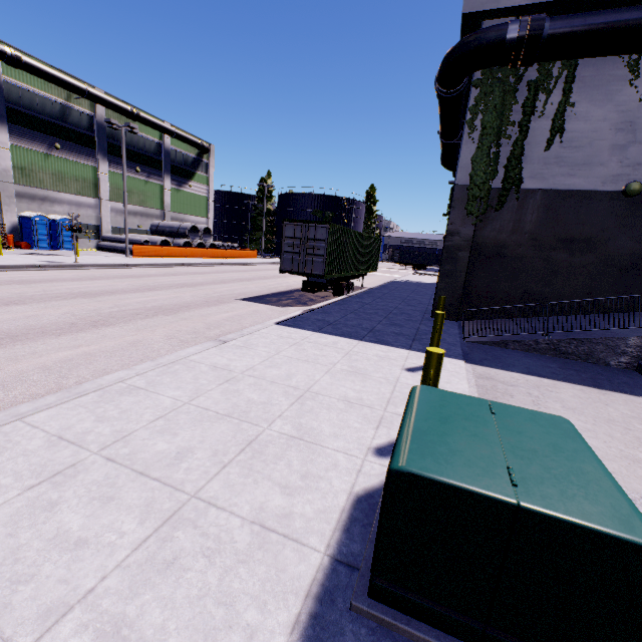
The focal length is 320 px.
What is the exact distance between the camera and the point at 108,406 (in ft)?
13.5

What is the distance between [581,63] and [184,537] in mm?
15524

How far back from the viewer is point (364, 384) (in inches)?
220

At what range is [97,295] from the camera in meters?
12.0

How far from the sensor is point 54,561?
218cm

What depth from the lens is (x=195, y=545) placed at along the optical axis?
2.39 meters

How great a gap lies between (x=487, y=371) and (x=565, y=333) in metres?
3.96

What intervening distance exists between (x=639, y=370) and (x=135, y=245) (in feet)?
102

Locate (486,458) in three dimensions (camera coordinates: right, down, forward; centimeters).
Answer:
(102, 86, 199)

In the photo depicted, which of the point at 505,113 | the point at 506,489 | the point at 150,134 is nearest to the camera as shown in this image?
the point at 506,489

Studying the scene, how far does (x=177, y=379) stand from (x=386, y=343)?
515cm

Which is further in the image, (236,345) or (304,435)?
(236,345)

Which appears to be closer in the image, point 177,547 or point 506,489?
point 506,489

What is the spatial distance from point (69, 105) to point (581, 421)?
4118 centimetres

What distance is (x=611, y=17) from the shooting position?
337 inches

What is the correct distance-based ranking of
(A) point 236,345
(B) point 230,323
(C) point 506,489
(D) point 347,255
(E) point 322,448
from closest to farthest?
(C) point 506,489 < (E) point 322,448 < (A) point 236,345 < (B) point 230,323 < (D) point 347,255

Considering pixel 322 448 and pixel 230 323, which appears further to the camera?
pixel 230 323

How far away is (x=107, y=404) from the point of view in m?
4.17

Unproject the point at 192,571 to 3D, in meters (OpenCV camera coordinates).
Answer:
(-0.88, 1.72, 2.20)

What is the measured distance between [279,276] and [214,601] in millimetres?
24507

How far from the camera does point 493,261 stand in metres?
12.0

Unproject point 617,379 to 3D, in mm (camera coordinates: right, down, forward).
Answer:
(6789, 1344, 7352)

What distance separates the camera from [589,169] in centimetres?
1052
